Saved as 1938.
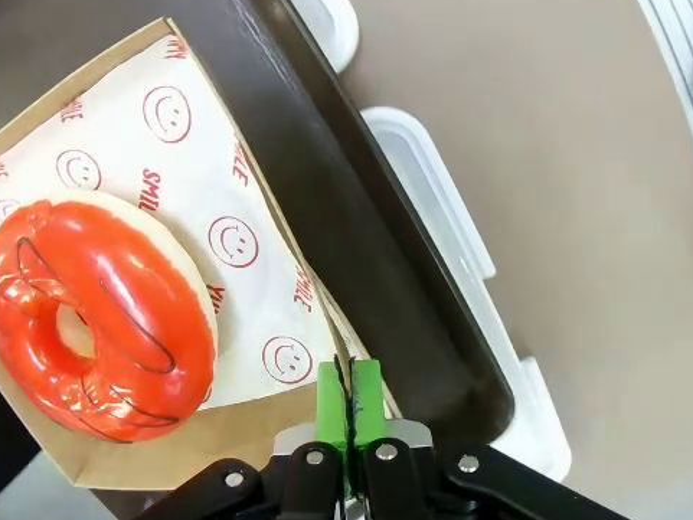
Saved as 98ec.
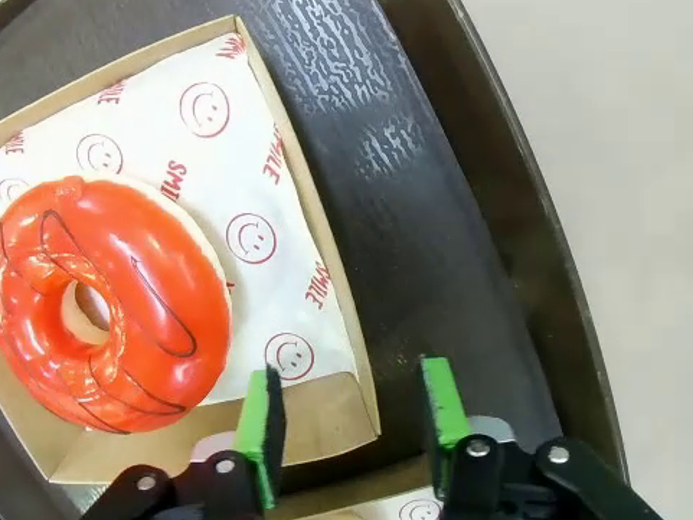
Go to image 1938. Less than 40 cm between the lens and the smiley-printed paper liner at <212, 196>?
yes
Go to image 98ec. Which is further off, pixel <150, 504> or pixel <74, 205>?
pixel <74, 205>
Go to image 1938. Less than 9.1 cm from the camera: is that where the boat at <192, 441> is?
no
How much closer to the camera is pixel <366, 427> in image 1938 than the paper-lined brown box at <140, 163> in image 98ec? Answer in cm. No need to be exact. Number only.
3
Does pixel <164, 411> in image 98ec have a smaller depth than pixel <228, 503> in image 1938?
no
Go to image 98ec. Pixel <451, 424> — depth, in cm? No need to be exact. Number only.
11
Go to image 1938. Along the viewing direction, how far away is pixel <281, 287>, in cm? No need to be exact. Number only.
16
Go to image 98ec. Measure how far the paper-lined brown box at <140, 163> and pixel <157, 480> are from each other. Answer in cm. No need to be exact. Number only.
9
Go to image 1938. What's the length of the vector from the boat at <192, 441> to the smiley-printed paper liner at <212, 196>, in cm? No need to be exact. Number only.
10
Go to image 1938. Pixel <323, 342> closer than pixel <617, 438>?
yes
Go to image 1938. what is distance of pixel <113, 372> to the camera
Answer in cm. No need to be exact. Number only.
14
